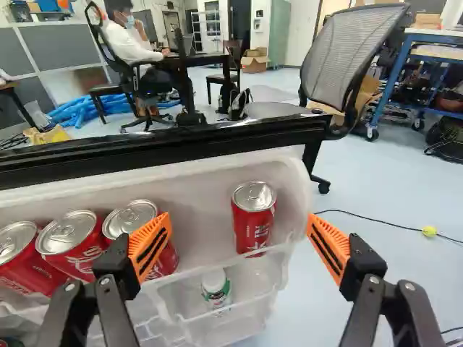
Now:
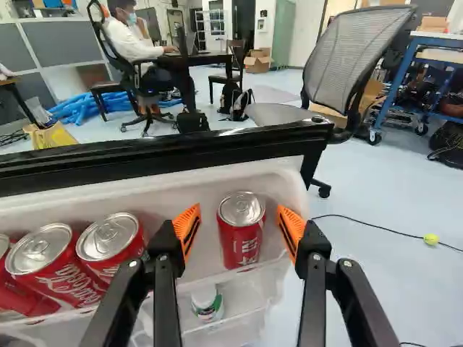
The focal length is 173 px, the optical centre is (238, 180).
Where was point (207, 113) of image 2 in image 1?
[206, 114]
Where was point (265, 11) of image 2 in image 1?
[260, 11]
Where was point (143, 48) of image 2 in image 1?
[142, 50]
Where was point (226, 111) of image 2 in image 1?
[224, 111]
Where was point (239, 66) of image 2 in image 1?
[236, 66]
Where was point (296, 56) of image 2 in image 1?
[293, 55]
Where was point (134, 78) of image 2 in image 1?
[133, 80]
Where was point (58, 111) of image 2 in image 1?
[58, 115]
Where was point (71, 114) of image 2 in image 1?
[71, 117]
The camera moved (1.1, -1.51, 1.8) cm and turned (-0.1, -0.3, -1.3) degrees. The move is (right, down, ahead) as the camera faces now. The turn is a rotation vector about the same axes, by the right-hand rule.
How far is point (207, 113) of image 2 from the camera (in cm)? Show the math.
Match in image 1: (206, 114)
Lens distortion: small
With the camera's turn undone = (206, 114) rotated by (0.1, 0.3, 1.3) degrees = (208, 113)
Parallax in x = 208 - 207 = 1 px, too small to triangulate
Depth: about 270.0 cm
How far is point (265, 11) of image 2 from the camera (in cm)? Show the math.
Match in image 1: (260, 11)
Lens distortion: small
With the camera's turn undone = (260, 11) rotated by (0.1, 0.3, 1.3) degrees = (265, 11)
Parallax in x = 265 - 265 = 0 px, too small to triangulate
Depth: about 512.0 cm
